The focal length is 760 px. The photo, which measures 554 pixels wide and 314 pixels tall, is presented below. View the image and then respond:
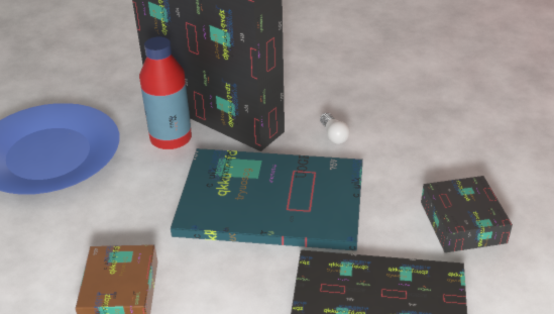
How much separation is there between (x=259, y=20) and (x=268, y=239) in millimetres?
242

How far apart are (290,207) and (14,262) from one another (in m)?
0.30

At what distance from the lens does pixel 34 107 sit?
1011mm

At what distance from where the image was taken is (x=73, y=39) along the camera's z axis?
117.4cm

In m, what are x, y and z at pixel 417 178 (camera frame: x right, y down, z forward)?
(0.169, 0.025, 0.909)

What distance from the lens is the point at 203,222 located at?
2.752ft

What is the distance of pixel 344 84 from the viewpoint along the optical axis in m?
1.07

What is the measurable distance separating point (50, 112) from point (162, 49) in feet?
0.71

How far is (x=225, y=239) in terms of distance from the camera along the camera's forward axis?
83.3cm

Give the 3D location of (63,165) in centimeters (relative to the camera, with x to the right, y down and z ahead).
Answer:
(-26.3, 1.0, 93.6)

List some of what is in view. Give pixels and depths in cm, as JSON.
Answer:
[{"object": "book", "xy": [270, 199], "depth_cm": 86.6}, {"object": "bulb", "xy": [335, 128], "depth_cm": 94.5}, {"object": "box", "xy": [465, 214], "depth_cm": 81.5}]

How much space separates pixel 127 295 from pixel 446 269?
1.060 ft

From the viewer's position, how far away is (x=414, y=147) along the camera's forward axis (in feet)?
3.13

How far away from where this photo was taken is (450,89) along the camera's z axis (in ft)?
3.45

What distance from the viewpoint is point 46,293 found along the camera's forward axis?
782mm
